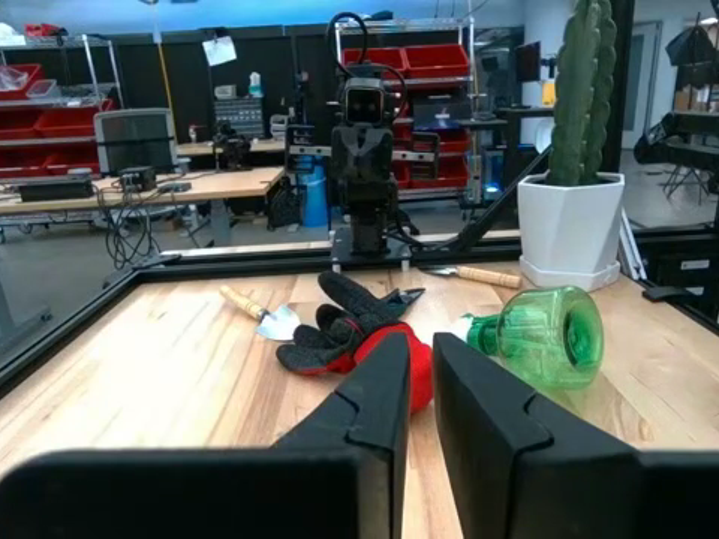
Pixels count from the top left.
Give me the direct distance from the spot at pixel 634,331 to the spot at pixel 253,90.
A) 4.8 metres
B) 2.2 metres
C) 3.3 metres
A) 4.8 metres
How far does the spot at pixel 11,151 sit from the spot at pixel 102,201?
A) 2.3 metres
B) 3.5 metres
B) 3.5 metres
please estimate depth for the spot at pixel 620,71
A) 0.2 metres
B) 0.7 metres
C) 0.4 metres
B) 0.7 metres
How far does the camera sit from the spot at pixel 102,201?
A) 2.0 metres
B) 1.1 metres
C) 0.6 metres
D) 0.3 metres
A) 2.0 metres
Determine whether the spot at pixel 253,90 is located at a distance greater than 3 metres from the camera.
A) No
B) Yes
B) Yes
Estimate the camera's range to the spot at pixel 634,331.
A) 0.3 metres
B) 0.5 metres
C) 0.9 metres
D) 0.2 metres
B) 0.5 metres
Out of the spot at pixel 11,151 and the spot at pixel 226,354, which is closer in?
A) the spot at pixel 226,354
B) the spot at pixel 11,151
A) the spot at pixel 226,354
How far apart are the spot at pixel 198,30 and the spot at pixel 226,354 in real space, point to point?
A) 2.9 metres
B) 4.9 metres
B) 4.9 metres
